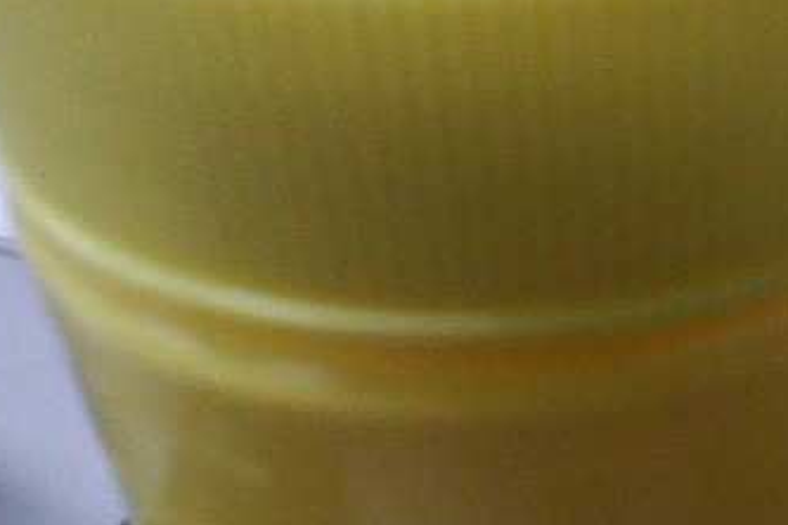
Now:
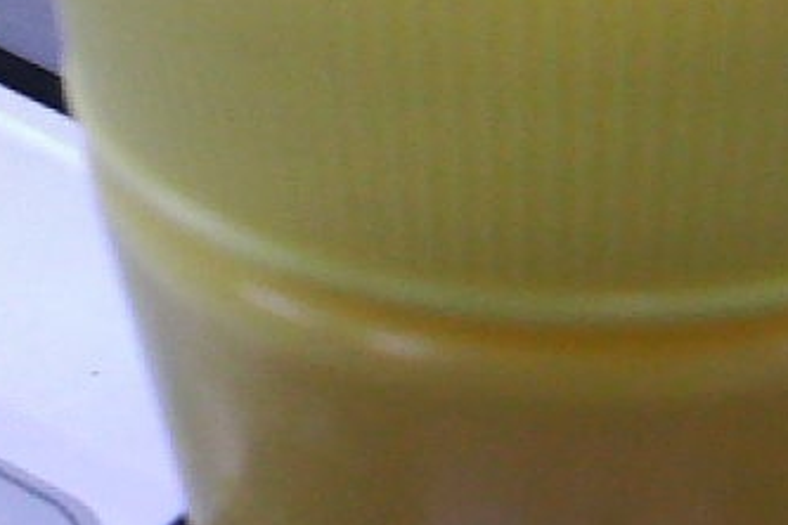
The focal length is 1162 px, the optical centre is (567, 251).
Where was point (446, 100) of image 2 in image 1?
moved
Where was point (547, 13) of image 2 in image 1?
moved
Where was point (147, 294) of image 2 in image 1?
moved
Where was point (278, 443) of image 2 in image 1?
moved
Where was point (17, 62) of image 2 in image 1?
out of view
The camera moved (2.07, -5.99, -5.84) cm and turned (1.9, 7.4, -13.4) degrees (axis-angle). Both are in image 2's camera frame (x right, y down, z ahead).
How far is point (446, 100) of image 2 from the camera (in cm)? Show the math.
In image 1: it moved, so can't triangulate
Depth ~ 4.8 cm
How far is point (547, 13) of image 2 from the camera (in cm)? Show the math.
In image 1: it moved, so can't triangulate
Depth ~ 4.6 cm
